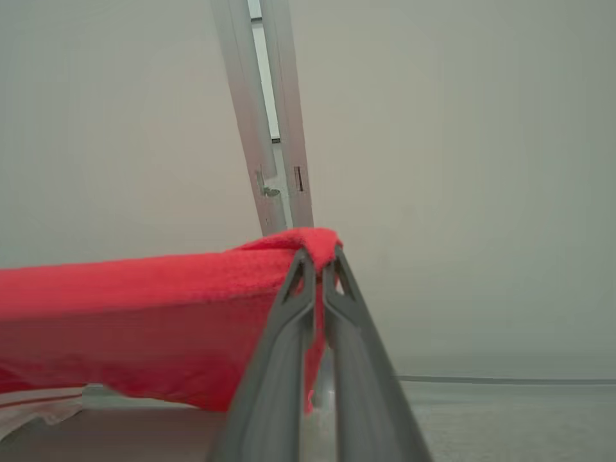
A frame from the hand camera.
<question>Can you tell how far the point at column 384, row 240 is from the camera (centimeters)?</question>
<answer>~48.7 centimeters</answer>
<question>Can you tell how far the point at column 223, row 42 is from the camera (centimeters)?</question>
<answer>~37.3 centimeters</answer>
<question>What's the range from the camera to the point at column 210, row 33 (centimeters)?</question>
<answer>~36.9 centimeters</answer>
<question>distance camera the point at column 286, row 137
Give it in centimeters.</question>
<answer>~42.0 centimeters</answer>
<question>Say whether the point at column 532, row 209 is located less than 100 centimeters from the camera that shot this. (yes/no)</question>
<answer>Yes</answer>
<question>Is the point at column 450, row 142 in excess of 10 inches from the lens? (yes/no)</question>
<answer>Yes</answer>
